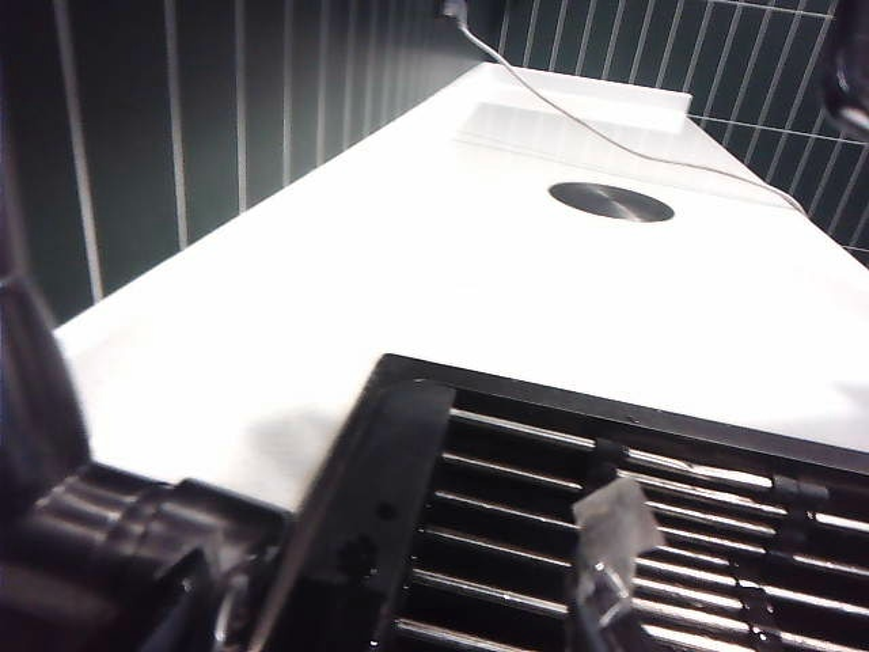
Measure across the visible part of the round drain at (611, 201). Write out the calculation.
True span: about 16.8 cm
Edge pixels: (549, 189), (674, 214)
Span in the image = sqrt((674 - 549)^2 + (214 - 189)^2) = 127 px
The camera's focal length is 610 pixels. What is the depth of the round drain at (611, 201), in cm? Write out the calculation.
Depth = focal length * true span / span in the image = 610 * 16.8 / 127 = 80.7 cm
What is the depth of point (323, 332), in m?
0.421
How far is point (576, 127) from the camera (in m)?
1.316
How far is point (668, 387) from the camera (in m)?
0.421
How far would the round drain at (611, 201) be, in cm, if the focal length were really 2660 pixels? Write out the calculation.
Depth = focal length * true span / span in the image = 2660 * 16.8 / 127 = 351.9 cm
